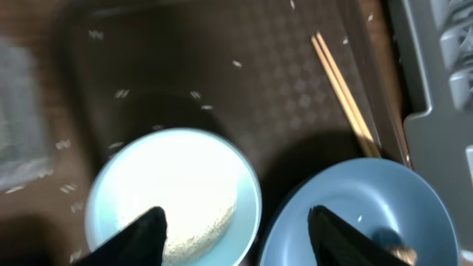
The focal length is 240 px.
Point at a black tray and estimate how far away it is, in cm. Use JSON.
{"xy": [205, 63], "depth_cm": 23.0}
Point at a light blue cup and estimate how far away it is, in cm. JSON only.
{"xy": [123, 176], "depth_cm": 18.6}
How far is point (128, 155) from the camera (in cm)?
17.7
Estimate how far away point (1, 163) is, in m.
0.154
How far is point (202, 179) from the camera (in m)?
0.207
